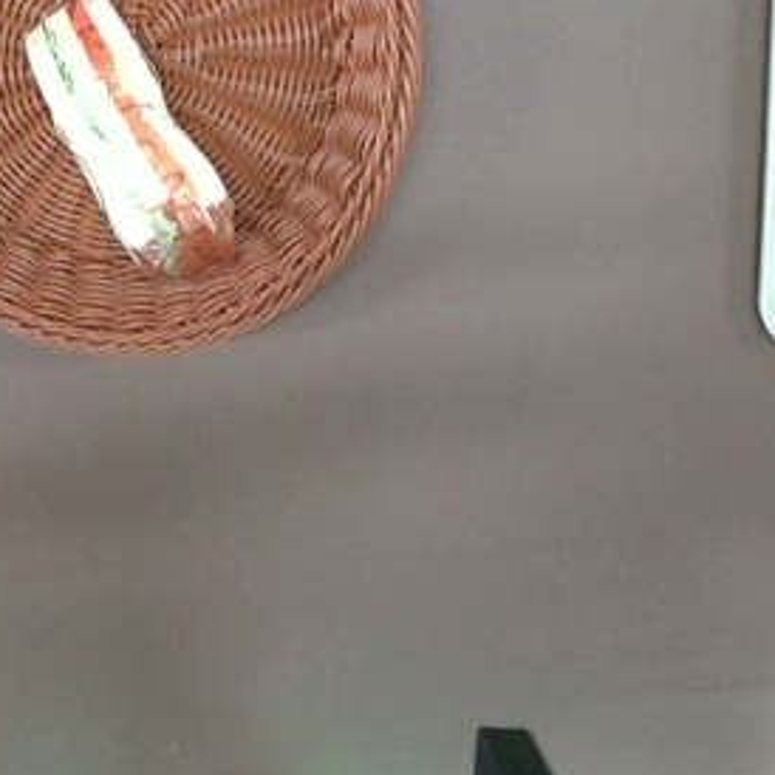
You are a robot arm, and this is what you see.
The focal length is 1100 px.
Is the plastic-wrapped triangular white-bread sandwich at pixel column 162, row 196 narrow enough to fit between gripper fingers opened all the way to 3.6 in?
yes
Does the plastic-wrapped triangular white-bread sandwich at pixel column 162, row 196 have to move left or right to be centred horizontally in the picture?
right
